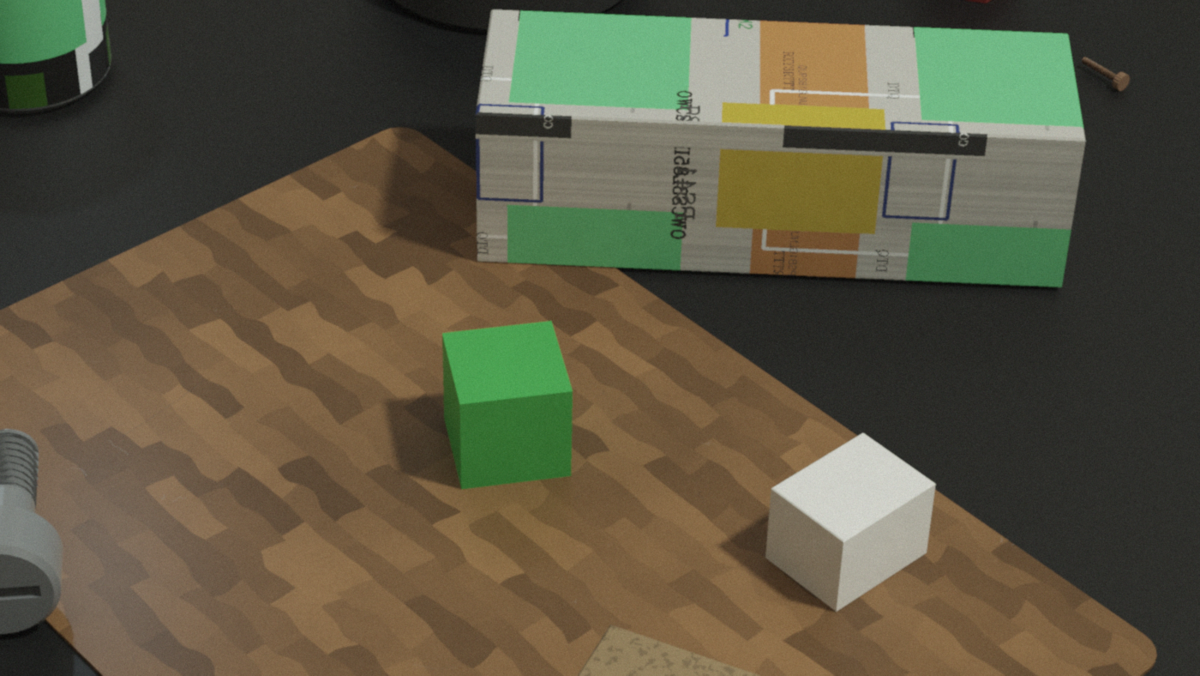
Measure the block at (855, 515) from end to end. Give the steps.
Physical size ≈ 5.4 cm
Opposite edges: (778, 566), (921, 473)
Size in pixels = √((921 − 778)² + (566 − 473)²) = 171 px
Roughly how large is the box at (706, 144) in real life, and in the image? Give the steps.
Physical size ≈ 21.4 cm
Opposite edges: (476, 134), (1082, 161)
Size in pixels = √((1082 − 476)² + (161 − 134)²) = 607 px
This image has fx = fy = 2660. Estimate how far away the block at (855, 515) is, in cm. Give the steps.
Distance = focal length × physical size ÷ size in pixels = 2660 × 5.4 ÷ 171 = 84.0 cm
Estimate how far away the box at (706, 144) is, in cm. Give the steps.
Distance = focal length × physical size ÷ size in pixels = 2660 × 21.4 ÷ 607 = 93.8 cm
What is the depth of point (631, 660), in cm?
73.1
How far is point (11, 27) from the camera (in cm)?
101.9
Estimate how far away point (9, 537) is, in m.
0.806
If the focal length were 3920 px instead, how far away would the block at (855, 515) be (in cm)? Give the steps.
Distance = focal length × physical size ÷ size in pixels = 3920 × 5.4 ÷ 171 = 123.8 cm
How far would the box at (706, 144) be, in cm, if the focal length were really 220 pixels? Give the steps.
Distance = focal length × physical size ÷ size in pixels = 220 × 21.4 ÷ 607 = 7.8 cm
